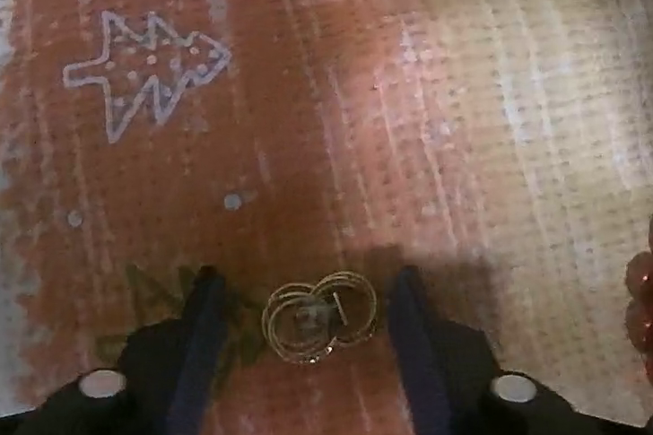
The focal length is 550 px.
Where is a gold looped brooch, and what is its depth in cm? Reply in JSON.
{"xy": [330, 313], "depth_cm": 11.7}
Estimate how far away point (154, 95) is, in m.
0.130
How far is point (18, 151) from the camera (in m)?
0.125
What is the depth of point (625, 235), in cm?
12.2
